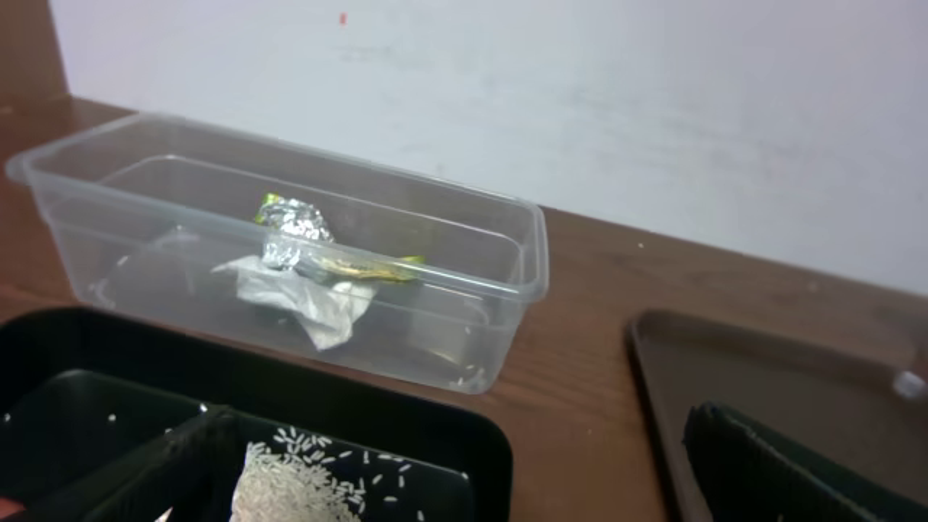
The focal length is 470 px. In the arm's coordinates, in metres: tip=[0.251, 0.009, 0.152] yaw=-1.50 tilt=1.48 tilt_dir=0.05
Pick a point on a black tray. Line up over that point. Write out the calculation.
Black tray: at (94, 367)
Where the gripper would land: below the image
Gap right in the image ~ -0.182 m
Gap up in the image ~ 0.135 m
Image right, in the arm's axes = (cos(yaw), sin(yaw)) = (cos(-1.50), sin(-1.50)) = (0.071, -0.997)
Image up, in the arm's axes = (-sin(yaw), cos(yaw)) = (0.997, 0.071)
Move = gap right * image right + gap up * image up = -0.182 * (0.071, -0.997) + 0.135 * (0.997, 0.071) = (0.122, 0.191) m
Goal = tip + move = (0.251, 0.009) + (0.122, 0.191) = (0.373, 0.200) m
Distance to move = sqrt(0.122**2 + 0.191**2) = 0.227 m
Lined up to begin with (within 0.02 m)? 0.227 >= 0.02, so no
